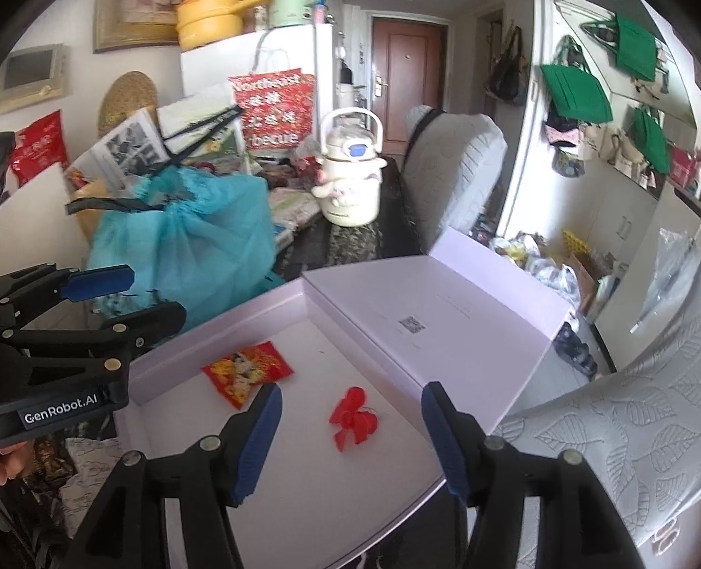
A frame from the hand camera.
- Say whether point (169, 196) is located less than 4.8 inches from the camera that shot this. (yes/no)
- no
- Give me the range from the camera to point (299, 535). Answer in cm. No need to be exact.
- Approximately 15 centimeters.
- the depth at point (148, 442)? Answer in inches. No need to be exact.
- Close to 7 inches.
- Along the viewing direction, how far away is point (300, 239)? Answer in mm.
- It's roughly 454 millimeters from the lens.
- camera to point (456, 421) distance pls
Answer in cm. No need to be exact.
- Close to 8 centimeters.
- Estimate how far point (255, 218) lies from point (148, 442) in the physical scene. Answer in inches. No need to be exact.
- About 10 inches apart.
